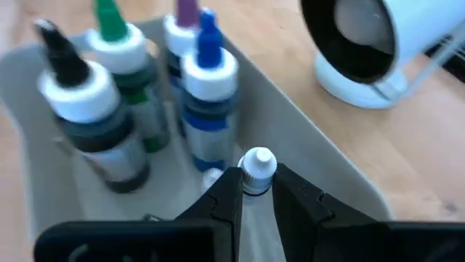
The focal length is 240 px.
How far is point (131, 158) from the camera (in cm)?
14.6
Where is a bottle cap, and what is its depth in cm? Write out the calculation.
Pixel: (257, 163)
Endpoints: (245, 174), (276, 166)
Size in pixels = sqrt((276 - 245)**2 + (174 - 166)**2) = 32 px
Physical size ~ 1.3 cm
Distance = focal length * physical size / size in pixels = 240 * 1.3 / 32 = 9.8 cm
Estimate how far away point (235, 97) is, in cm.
12.9
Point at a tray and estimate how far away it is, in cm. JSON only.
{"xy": [68, 196], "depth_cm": 15.3}
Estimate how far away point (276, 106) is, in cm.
13.7
